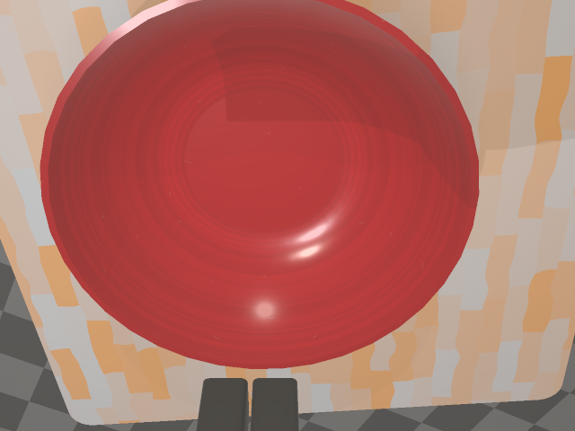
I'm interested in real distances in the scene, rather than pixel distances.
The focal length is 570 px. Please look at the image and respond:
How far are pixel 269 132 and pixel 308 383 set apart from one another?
164 millimetres

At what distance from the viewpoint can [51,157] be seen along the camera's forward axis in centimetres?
21.2

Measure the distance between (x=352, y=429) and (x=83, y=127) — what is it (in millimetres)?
254

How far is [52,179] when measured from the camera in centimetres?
21.7

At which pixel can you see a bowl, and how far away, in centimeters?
[260, 179], 26.6 centimeters

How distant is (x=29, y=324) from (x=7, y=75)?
14.3 cm

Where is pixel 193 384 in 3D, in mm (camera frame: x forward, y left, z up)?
(341, 56, -102)

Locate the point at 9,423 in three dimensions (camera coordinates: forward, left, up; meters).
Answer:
(0.357, 0.176, -0.131)

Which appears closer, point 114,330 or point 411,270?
point 411,270

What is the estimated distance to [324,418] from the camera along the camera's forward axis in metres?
0.358

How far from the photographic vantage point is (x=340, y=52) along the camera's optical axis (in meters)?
0.222

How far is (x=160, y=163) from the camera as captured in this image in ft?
0.851

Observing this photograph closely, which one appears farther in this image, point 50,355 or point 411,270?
point 50,355

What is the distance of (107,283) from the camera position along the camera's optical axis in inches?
9.81

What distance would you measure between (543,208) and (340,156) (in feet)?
0.348

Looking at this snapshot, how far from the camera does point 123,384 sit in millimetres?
340

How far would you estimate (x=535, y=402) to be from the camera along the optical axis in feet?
1.159
